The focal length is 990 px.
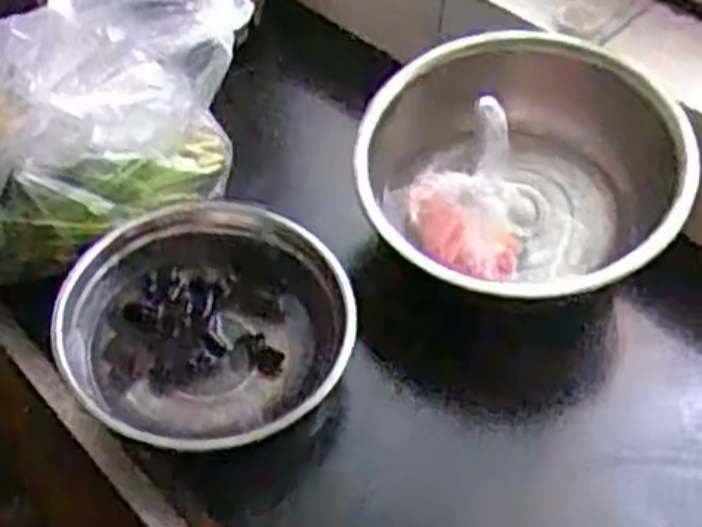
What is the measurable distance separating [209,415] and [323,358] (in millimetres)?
99

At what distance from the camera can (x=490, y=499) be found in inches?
33.34

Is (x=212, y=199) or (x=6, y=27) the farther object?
(x=212, y=199)

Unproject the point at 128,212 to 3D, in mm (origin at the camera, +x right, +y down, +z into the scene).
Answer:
(-187, -43, 814)

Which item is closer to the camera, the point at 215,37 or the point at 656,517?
the point at 215,37

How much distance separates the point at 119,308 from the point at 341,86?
0.495 m

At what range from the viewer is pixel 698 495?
0.785m

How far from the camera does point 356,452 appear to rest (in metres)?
0.865

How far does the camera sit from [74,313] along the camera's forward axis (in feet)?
2.468

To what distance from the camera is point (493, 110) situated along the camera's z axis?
2.414ft

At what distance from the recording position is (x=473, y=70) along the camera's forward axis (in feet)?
2.981

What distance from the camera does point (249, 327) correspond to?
2.579 ft

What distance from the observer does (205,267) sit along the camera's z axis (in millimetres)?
808

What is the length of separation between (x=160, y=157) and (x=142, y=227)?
8.1cm

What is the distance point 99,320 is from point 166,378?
6.8 centimetres

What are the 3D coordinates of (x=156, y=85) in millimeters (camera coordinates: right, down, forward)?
(-129, -119, 644)

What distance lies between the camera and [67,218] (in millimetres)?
779

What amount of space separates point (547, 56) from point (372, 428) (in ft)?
1.168

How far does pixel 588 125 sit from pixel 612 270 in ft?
0.664

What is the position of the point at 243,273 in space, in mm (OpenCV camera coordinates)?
(-88, 8, 800)

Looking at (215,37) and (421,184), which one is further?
(421,184)
